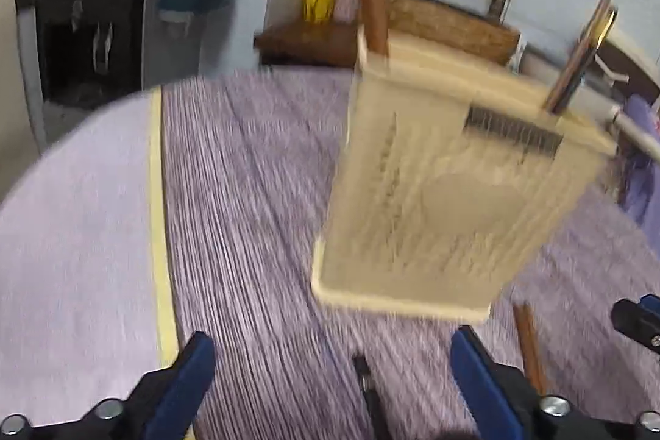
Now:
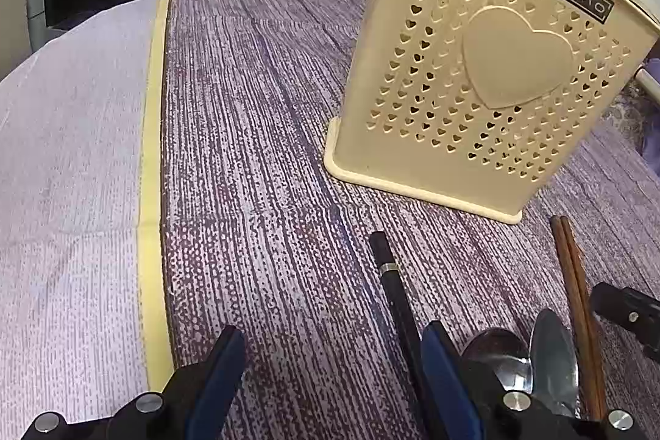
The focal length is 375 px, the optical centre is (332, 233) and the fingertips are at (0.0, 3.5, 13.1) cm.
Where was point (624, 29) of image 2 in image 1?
[573, 158]
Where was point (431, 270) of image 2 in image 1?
[405, 378]
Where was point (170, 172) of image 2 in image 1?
[181, 304]
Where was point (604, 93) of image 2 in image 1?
[560, 205]
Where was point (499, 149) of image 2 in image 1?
[464, 263]
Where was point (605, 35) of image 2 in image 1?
[555, 165]
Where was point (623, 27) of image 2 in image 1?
[573, 156]
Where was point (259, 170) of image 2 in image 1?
[256, 299]
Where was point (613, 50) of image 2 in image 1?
[565, 175]
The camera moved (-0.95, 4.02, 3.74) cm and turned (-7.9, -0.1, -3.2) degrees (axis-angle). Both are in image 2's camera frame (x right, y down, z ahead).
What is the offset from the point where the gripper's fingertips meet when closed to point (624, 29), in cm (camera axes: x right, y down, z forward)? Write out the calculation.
Same point in image 1: (573, 158)
Lens distortion: too large to triangulate
Estimated depth ≈ 11.2 cm
Right of the camera ≈ 13.3 cm
Down from the camera ≈ -9.3 cm
Offset = (right, down, depth) - fingertips = (13.3, -9.3, 11.2) - (0.0, 3.5, 13.1) = (13.3, -12.8, -1.9) cm
Would closing now pinch that exact spot? no
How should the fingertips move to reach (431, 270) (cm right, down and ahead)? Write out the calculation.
Same point in image 1: (405, 378)
Lens distortion: too large to triangulate
Estimated depth ≈ 18.1 cm
Right of the camera ≈ 4.9 cm
Down from the camera ≈ 1.9 cm
Offset = (right, down, depth) - fingertips = (4.9, 1.9, 18.1) - (0.0, 3.5, 13.1) = (4.9, -1.6, 5.0) cm
Would closing now pinch that exact spot? no
